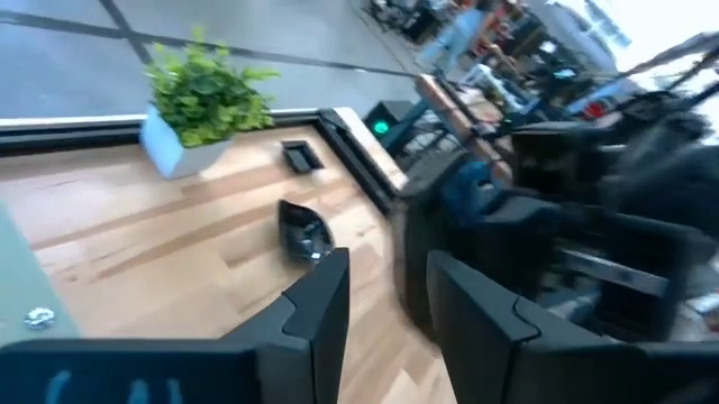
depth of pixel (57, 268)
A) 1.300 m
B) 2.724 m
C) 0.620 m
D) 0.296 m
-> D) 0.296 m
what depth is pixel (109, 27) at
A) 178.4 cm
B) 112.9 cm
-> A) 178.4 cm
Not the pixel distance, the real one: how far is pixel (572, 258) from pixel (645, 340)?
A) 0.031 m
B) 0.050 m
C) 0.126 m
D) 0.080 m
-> B) 0.050 m
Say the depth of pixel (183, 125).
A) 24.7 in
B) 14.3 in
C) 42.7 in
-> B) 14.3 in
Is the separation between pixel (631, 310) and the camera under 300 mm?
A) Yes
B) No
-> A) Yes
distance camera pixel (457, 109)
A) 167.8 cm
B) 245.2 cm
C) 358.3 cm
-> A) 167.8 cm
